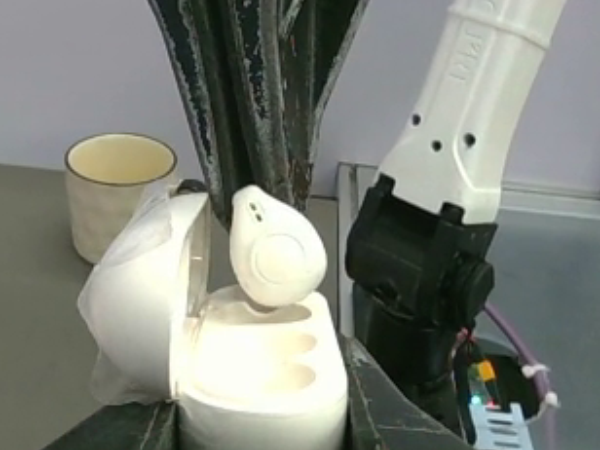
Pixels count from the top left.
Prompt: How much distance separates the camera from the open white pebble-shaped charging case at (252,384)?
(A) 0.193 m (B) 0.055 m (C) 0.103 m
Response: C

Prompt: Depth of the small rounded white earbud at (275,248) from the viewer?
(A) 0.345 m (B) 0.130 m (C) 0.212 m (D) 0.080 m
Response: B

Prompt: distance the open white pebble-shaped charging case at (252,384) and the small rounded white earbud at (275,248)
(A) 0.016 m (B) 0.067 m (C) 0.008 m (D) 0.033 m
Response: D

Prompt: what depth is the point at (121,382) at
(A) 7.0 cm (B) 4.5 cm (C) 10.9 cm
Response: C

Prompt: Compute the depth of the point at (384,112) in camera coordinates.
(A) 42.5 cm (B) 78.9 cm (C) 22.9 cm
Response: B

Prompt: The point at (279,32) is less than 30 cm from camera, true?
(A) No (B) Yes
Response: B

